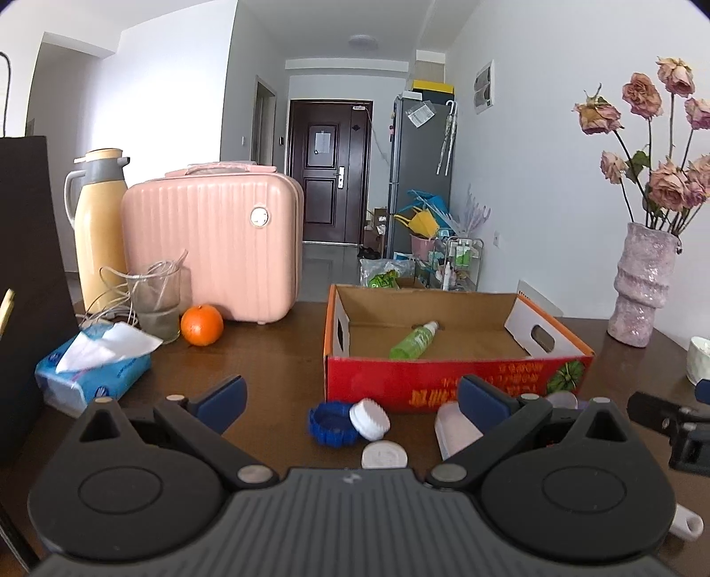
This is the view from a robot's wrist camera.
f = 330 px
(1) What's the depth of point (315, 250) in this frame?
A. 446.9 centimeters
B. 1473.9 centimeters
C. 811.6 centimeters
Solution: A. 446.9 centimeters
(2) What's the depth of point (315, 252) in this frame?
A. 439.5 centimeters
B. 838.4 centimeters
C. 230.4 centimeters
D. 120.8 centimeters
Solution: A. 439.5 centimeters
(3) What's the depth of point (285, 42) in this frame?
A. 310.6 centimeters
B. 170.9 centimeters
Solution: A. 310.6 centimeters
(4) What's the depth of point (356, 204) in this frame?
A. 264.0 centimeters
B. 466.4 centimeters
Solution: B. 466.4 centimeters
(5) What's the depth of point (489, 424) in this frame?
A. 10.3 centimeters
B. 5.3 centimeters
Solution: A. 10.3 centimeters
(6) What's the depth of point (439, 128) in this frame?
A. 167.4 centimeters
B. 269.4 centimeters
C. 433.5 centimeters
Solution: B. 269.4 centimeters
